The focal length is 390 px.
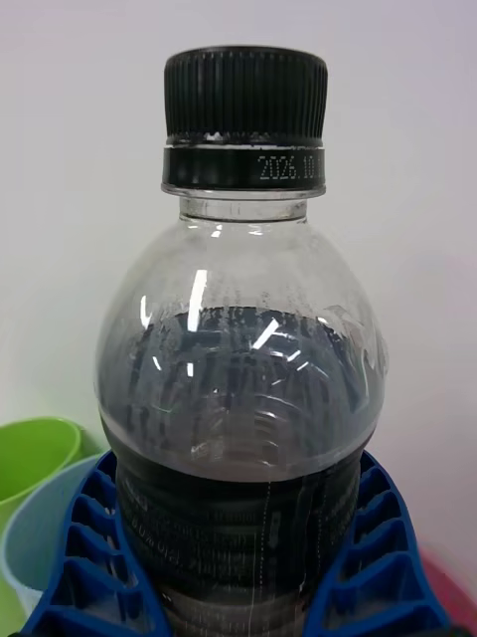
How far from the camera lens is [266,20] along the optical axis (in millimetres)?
286

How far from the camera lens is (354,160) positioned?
0.923 feet

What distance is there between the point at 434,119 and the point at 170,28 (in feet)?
0.67

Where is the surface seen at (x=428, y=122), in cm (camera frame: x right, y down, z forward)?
(13.0, -13.3, 25.9)

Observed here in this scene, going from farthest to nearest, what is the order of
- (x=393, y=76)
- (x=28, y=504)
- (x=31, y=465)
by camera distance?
(x=31, y=465)
(x=28, y=504)
(x=393, y=76)

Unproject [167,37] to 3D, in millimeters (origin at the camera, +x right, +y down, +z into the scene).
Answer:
(-51, -215, 292)

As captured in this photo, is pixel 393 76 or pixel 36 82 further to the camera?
pixel 36 82

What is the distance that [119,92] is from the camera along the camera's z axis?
0.31m

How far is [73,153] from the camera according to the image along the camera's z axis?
34.7 centimetres

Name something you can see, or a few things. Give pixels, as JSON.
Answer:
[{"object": "black cap", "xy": [244, 94]}, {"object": "bottle", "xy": [239, 399]}]

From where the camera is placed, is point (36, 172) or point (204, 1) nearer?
point (204, 1)

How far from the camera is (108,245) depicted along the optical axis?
1.172ft

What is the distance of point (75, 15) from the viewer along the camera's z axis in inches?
12.29

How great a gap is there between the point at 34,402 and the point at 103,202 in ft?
1.03

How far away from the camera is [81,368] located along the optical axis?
43.8 centimetres

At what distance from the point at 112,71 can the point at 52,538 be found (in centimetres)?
42.5

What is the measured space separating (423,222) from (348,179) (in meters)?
0.06

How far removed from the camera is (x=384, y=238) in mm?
279
